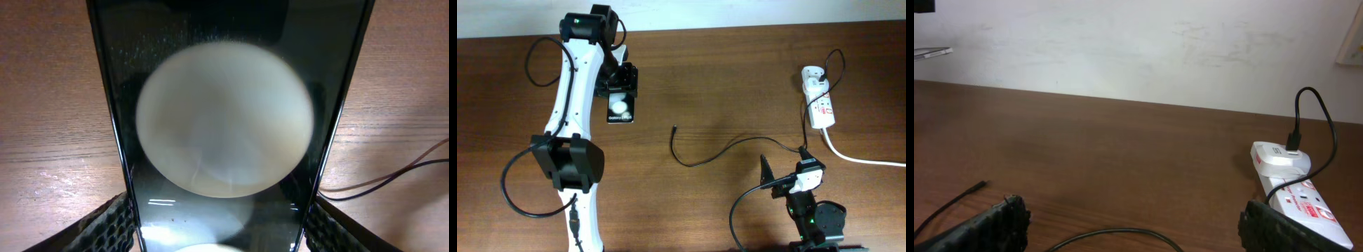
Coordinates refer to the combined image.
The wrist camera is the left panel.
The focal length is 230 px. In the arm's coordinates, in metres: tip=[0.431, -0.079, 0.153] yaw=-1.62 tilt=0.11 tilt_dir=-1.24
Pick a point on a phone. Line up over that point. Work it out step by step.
Phone: pixel (225, 126)
Where the gripper would land: (222, 206)
Gap right in the picture: about -0.001 m
Gap up in the picture: about 0.039 m
Picture right, in the arm's axes = (cos(yaw), sin(yaw)) = (cos(-1.62), sin(-1.62)) = (-0.049, -0.999)
Picture up, in the arm's axes = (-sin(yaw), cos(yaw)) = (0.999, -0.049)
Move = gap right * picture right + gap up * picture up = -0.001 * (-0.049, -0.999) + 0.039 * (0.999, -0.049) = (0.039, -0.001) m
New position = tip + move = (0.431, -0.079) + (0.039, -0.001) = (0.470, -0.080) m
Distance to move = sqrt(0.039^2 + (-0.001)^2) = 0.039 m
Lined up already (within 0.02 m)? 0.039 >= 0.02, so no
